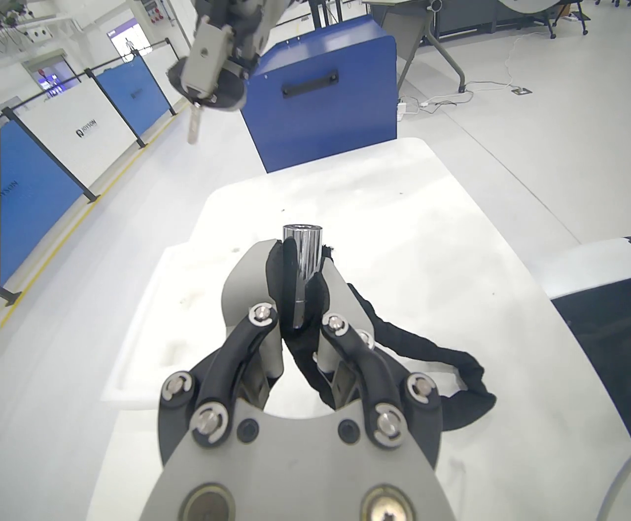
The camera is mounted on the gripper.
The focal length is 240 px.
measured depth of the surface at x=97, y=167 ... 2.923 m
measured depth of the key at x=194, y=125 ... 0.176 m
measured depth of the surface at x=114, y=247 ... 1.910 m
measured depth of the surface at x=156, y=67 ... 4.136 m
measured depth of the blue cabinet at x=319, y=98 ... 0.582 m
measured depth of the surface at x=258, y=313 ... 0.086 m
